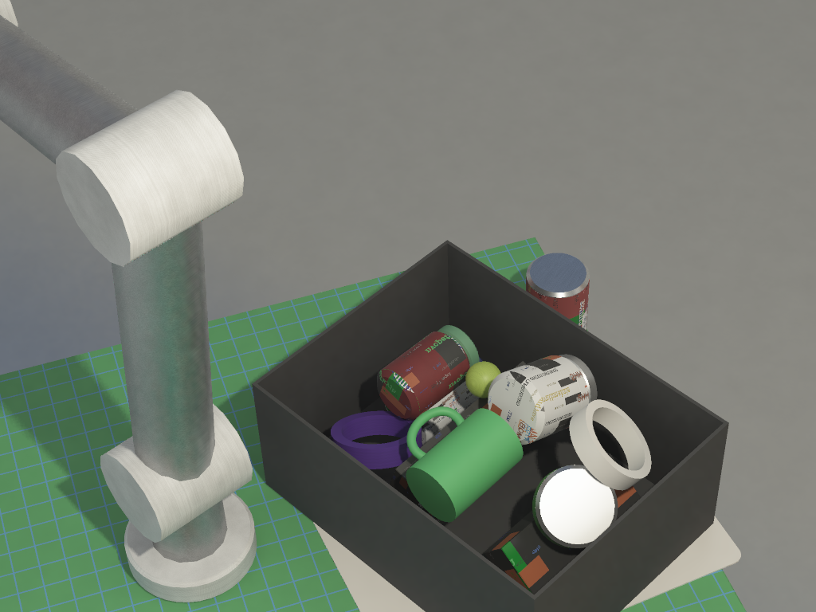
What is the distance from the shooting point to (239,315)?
218.3cm

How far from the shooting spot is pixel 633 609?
73.46 inches

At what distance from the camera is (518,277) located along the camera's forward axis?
7.266 ft

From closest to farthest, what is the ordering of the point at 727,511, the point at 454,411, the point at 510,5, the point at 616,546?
the point at 616,546
the point at 454,411
the point at 727,511
the point at 510,5

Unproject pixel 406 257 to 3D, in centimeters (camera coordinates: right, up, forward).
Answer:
(-0.4, 9.1, 334.9)

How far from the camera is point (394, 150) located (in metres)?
3.57

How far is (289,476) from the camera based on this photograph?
1.93 metres

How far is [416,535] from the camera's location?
1784 millimetres

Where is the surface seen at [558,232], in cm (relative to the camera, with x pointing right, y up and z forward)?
(28.8, 14.1, 338.5)

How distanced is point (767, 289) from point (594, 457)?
5.102 feet

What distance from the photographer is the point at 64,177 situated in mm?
1477

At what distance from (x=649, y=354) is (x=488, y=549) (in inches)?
54.00

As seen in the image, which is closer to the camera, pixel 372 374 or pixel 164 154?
pixel 164 154

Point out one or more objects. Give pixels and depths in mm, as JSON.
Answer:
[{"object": "ball", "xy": [480, 378], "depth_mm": 1902}]

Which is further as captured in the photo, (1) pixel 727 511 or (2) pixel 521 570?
(1) pixel 727 511

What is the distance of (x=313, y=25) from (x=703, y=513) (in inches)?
86.49

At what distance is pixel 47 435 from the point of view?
2.06 meters

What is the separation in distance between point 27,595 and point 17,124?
558 millimetres
